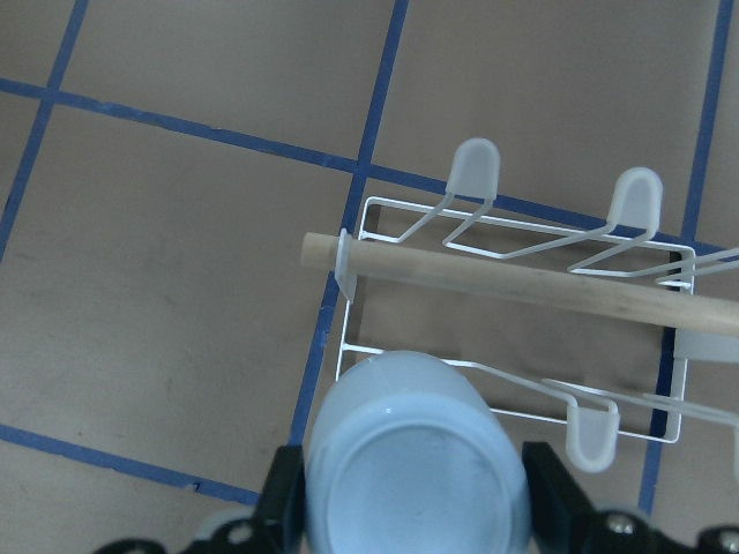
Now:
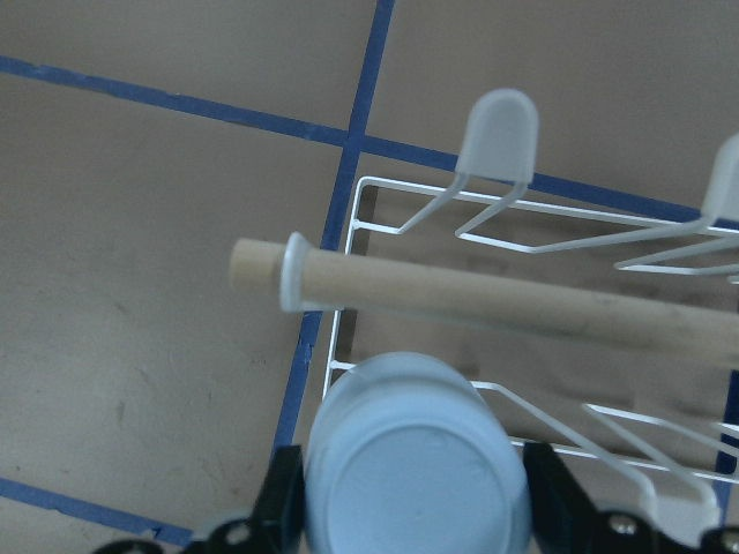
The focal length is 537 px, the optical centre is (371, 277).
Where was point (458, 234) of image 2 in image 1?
[445, 243]
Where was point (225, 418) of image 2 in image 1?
[255, 391]
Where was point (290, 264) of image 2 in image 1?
[342, 248]
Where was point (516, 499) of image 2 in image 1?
moved
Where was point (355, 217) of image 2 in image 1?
[363, 229]
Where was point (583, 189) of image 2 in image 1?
[544, 209]
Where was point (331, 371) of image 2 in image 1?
[343, 352]
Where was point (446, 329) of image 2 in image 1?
[435, 319]
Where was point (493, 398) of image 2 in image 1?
[473, 375]
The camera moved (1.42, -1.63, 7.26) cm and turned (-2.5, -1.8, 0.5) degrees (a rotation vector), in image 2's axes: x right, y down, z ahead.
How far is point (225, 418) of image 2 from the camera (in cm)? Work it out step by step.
In image 1: (255, 391)
Lens distortion: small
Without the rotation = (255, 391) rotated by (2.5, 1.8, -0.5) degrees = (274, 367)
Parallax in y = 367 - 418 = -51 px
Pixels from centre = 367 - 277 = 90 px
Depth = (focal length * move down - pixels from centre * move ahead) / parallax = (537 * (-1.63) - 90 * 7.26) / (-51) = (-875.31 - 653.4) / (-51) = -1528.71 / (-51) = 30.0 cm
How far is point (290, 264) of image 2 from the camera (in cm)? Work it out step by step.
In image 1: (342, 248)
Lens distortion: small
Without the rotation = (342, 248) rotated by (2.5, 1.8, -0.5) degrees = (358, 225)
Parallax in x = 358 - 290 = 68 px
Pixels from centre = 358 - 371 = -13 px
Depth = (focal length * move right - pixels from centre * move ahead) / parallax = (537 * 1.42 - (-13) * 7.26) / 68 = (762.54 - (-94.38)) / 68 = 856.92 / 68 = 12.6 cm
